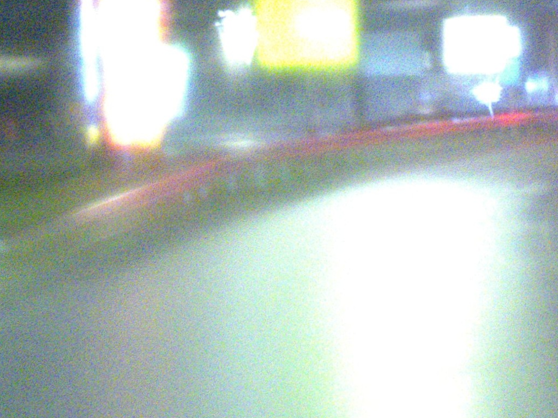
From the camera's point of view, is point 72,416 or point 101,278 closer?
point 72,416

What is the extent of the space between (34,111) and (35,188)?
43.0 m

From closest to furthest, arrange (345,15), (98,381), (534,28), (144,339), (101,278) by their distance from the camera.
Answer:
1. (98,381)
2. (144,339)
3. (101,278)
4. (345,15)
5. (534,28)

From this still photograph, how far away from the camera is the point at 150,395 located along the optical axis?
10.0 metres

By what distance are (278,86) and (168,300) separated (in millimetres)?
32032

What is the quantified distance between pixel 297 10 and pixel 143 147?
9608mm

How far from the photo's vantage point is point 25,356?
11.5m

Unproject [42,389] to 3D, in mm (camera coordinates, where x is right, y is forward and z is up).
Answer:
(-1280, 10144, -971)

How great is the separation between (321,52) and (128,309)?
106ft

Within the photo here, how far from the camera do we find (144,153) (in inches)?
1484

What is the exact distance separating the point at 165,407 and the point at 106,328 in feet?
11.5

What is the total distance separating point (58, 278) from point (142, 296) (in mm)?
1438

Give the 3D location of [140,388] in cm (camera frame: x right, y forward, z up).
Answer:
(-77, 1044, -100)

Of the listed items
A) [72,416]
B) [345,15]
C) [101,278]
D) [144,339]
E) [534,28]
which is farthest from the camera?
[534,28]

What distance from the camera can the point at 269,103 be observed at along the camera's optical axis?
4615 cm

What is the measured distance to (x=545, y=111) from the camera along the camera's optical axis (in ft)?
193

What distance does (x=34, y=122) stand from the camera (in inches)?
2832

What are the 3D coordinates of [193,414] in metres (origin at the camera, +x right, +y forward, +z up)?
(-0.42, 9.18, -1.00)

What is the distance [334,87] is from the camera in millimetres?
46038

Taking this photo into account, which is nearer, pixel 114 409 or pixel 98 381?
pixel 114 409

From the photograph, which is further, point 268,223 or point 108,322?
point 268,223

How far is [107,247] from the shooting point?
1816 cm

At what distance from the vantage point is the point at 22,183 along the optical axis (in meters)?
31.0
